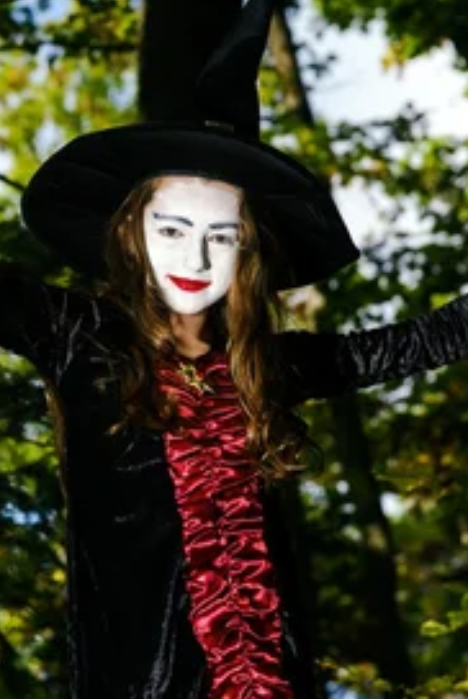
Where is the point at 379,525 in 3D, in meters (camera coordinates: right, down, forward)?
(1.01, 1.22, 15.27)

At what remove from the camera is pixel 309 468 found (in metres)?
5.06

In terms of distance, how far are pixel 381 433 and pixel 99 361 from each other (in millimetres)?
12809

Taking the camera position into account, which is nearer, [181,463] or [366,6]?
[181,463]

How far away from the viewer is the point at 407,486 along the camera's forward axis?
851 centimetres

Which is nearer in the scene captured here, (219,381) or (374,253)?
(219,381)

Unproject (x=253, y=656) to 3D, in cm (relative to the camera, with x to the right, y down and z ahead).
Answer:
(4, 64, 458)

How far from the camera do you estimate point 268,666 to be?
4595 mm

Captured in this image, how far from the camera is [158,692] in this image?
4.60m

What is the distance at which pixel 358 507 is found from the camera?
1559 centimetres

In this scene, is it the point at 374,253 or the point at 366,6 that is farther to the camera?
the point at 366,6

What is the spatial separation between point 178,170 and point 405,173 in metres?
12.3

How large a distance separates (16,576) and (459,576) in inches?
394

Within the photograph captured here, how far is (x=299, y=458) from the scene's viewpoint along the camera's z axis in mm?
4862

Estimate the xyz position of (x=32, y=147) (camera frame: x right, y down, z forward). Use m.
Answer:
(-2.08, -2.07, 22.83)

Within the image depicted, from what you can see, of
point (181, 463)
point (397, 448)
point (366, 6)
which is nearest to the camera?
point (181, 463)

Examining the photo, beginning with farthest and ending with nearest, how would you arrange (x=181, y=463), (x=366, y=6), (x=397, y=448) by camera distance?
1. (x=366, y=6)
2. (x=397, y=448)
3. (x=181, y=463)

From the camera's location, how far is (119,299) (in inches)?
194

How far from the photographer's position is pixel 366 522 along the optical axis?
15.3m

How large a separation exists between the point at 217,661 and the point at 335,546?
10.3 metres

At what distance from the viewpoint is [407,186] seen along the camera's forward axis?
16.8 m

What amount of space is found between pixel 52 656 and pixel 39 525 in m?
3.05

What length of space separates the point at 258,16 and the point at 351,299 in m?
9.51
